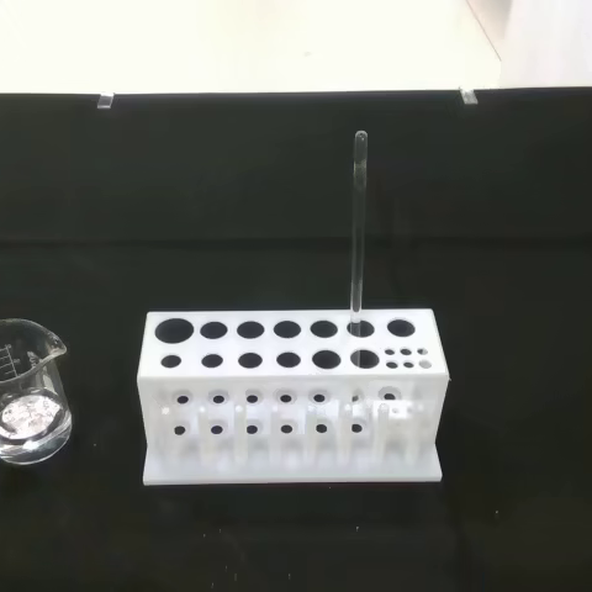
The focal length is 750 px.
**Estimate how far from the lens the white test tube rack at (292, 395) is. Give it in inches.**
About 22.6 inches.

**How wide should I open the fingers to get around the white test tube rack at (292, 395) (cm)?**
Looks like 13.3 centimeters.

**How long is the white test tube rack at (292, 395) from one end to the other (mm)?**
Somewhere around 229 millimeters.

